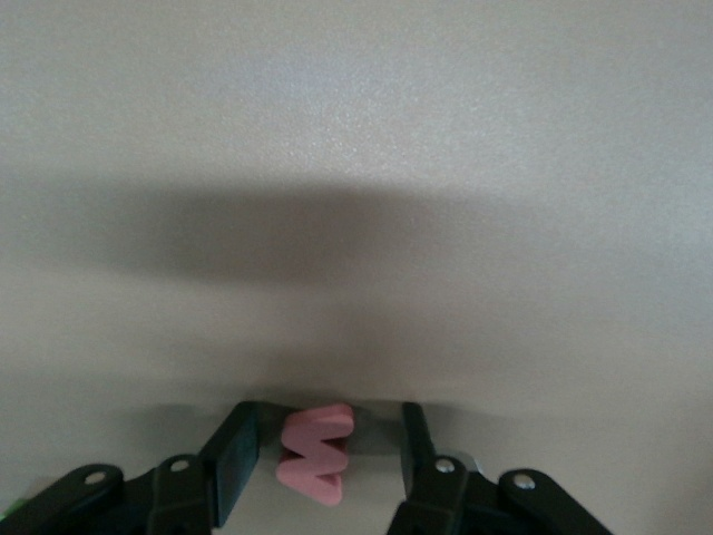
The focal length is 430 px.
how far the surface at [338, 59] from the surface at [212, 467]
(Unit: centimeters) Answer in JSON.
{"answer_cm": 12.5}
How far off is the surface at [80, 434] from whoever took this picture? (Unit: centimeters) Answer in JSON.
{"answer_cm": 15.2}
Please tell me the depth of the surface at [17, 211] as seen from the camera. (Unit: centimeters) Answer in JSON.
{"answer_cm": 13.7}
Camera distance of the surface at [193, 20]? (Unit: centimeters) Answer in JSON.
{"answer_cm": 12.8}
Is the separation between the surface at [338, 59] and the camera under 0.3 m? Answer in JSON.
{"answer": true}
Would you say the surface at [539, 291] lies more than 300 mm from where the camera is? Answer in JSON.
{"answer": false}
